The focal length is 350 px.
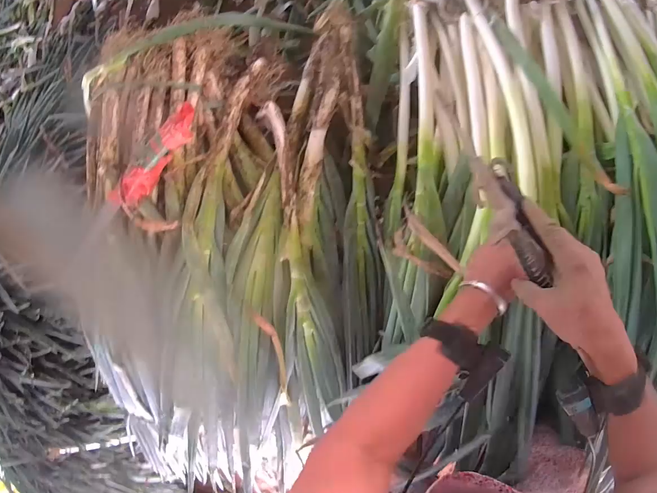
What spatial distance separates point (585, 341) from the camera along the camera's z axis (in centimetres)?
23.4

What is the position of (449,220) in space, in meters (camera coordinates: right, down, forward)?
(0.184, -0.041, 0.506)

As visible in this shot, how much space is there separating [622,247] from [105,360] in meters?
0.899

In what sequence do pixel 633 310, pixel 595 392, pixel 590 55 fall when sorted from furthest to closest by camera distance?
pixel 590 55, pixel 633 310, pixel 595 392

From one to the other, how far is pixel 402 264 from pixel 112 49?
642 mm

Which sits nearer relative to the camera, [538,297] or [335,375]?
[538,297]

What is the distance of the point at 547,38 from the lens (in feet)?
1.238

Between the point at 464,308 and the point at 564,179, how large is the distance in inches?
10.50

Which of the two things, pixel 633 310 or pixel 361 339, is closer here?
pixel 633 310

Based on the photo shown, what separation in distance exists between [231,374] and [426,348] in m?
0.394

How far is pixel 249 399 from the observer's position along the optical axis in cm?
57.7

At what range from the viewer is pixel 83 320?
1.841 feet

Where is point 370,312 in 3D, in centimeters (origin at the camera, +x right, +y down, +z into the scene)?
(8.0, 12.3, 64.1)

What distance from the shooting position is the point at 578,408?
0.807ft

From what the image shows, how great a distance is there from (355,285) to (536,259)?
375mm

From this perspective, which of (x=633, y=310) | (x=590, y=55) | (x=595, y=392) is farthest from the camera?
(x=590, y=55)

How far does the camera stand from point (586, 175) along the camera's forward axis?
39.2 centimetres

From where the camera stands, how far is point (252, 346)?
1.884ft

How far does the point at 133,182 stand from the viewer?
0.470 meters

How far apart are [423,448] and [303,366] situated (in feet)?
0.971

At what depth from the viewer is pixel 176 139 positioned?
42.8 cm

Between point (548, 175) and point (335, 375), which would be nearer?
point (548, 175)

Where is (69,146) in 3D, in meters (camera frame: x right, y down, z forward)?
(-0.795, -0.328, 0.827)
